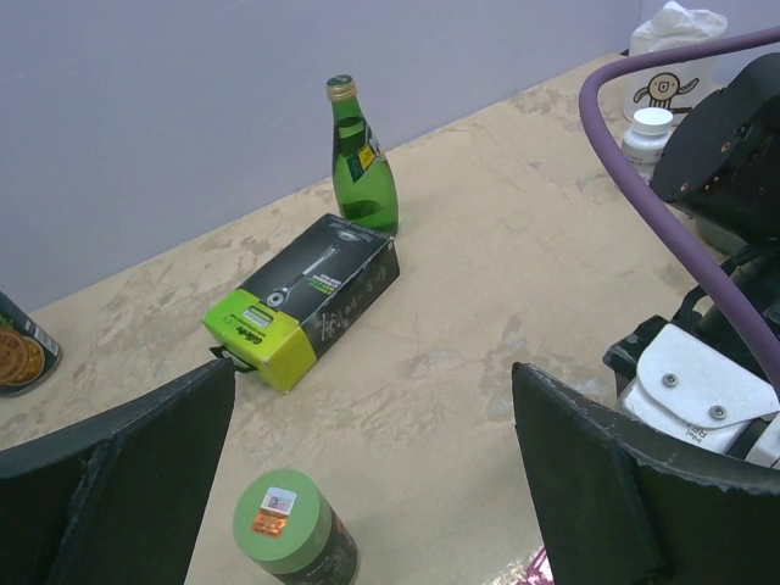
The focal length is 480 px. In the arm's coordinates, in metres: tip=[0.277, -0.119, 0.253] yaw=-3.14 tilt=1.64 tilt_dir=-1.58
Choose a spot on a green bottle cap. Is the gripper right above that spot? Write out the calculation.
Green bottle cap: pixel (283, 518)
Spot straight below the gripper: below the image
Gap right in the image: about -0.078 m
Gap up in the image: about 0.010 m
Image right, in the arm's axes = (cos(yaw), sin(yaw)) = (cos(-3.14), sin(-3.14)) = (-1.000, -0.002)
Image up, in the arm's axes = (-sin(yaw), cos(yaw)) = (0.002, -1.000)
Move = gap right * image right + gap up * image up = -0.078 * (-1.000, -0.002) + 0.010 * (0.002, -1.000) = (0.078, -0.010) m
Target = tip + move = (0.277, -0.119) + (0.078, -0.010) = (0.355, -0.129) m
Length of the move = sqrt(0.078^2 + (-0.010)^2) = 0.079 m
Lined up (within 0.02 m)? 0.079 >= 0.02, so no
